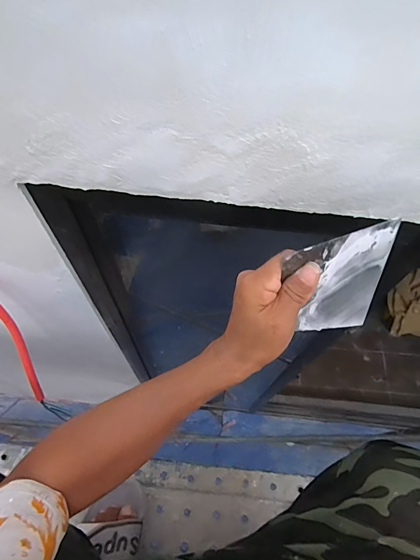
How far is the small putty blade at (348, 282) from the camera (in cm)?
35.1
